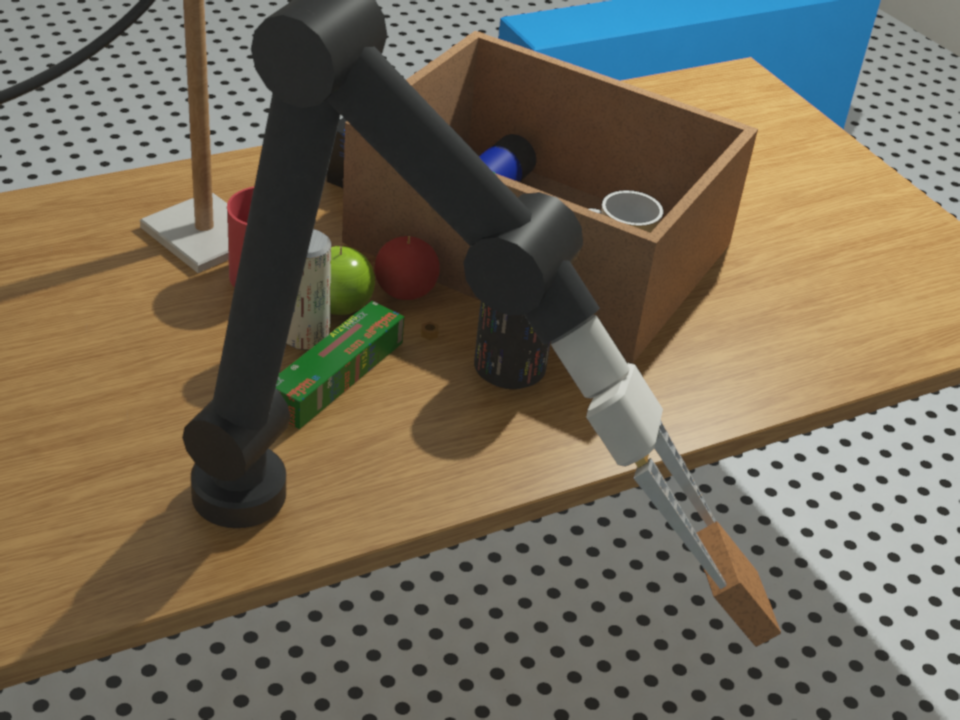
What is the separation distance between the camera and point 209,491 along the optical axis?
4.396 ft

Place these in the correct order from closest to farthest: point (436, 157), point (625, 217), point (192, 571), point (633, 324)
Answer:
point (436, 157) < point (192, 571) < point (633, 324) < point (625, 217)

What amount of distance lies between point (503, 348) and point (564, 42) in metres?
1.387

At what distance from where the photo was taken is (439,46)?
12.100 ft

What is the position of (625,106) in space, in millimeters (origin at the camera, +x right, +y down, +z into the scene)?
(183, -319, 1762)

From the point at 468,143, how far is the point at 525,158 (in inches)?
4.87

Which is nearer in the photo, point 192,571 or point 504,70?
point 192,571

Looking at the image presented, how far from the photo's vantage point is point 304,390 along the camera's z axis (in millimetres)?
1456

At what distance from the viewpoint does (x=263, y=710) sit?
2.047 meters

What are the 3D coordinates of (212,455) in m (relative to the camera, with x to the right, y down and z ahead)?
(-0.249, 0.089, 1.304)

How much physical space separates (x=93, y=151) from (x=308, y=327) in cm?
180.4

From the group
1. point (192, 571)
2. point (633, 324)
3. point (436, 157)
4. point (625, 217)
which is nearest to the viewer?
point (436, 157)

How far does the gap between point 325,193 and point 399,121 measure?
0.793 metres

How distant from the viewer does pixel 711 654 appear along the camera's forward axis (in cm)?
219.9

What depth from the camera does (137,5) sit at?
1471 millimetres

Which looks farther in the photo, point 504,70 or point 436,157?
point 504,70

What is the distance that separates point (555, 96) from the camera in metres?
1.808

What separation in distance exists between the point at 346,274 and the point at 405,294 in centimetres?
8.4

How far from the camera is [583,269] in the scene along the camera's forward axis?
61.44 inches

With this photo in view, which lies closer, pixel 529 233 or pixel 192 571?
pixel 529 233

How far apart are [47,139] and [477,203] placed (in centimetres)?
235.6

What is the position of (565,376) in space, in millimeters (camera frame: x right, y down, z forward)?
(96, 19, 1572)

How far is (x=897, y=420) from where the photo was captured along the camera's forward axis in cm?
267.6
